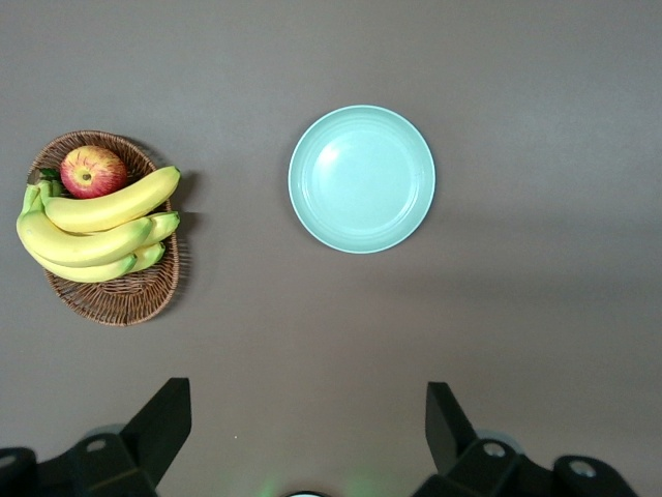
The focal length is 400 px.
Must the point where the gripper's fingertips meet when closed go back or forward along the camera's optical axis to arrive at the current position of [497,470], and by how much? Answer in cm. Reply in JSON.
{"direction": "back", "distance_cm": 6.8}

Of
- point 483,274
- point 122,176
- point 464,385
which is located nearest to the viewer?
point 122,176

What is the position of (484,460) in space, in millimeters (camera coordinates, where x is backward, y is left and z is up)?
(-100, -38, -52)

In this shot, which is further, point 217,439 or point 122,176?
point 217,439

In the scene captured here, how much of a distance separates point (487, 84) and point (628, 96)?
0.613ft

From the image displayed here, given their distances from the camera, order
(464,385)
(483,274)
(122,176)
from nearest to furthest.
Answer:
(122,176) < (483,274) < (464,385)

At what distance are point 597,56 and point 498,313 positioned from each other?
1.212 ft

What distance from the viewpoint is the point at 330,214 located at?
573 millimetres

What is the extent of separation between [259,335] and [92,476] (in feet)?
1.78

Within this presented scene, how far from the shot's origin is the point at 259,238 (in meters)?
0.59

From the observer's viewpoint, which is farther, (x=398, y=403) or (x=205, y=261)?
(x=398, y=403)

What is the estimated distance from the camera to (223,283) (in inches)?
23.84

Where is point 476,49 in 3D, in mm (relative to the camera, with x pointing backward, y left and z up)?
(-523, -187, 268)

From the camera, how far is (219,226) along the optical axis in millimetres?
586

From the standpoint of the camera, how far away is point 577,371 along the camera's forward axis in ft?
2.02

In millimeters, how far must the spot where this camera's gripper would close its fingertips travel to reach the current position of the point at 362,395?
503

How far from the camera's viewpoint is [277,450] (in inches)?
26.19

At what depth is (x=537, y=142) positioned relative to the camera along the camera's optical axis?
54.5 cm

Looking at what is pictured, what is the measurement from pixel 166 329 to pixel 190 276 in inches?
3.88

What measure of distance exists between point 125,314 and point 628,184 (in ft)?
2.45

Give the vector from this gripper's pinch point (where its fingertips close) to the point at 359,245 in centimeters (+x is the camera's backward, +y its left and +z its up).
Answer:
(-40.4, -4.6, 7.2)

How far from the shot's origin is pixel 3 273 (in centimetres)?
61.4

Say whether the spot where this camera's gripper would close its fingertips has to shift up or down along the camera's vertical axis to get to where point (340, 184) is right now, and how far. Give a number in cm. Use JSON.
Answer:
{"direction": "up", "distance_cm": 15.8}

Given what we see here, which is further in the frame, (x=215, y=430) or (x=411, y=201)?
(x=215, y=430)

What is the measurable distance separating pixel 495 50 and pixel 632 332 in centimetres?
46.0

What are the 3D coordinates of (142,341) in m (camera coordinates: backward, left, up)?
(-0.631, 0.304, -0.140)

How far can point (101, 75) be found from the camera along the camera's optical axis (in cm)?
54.4
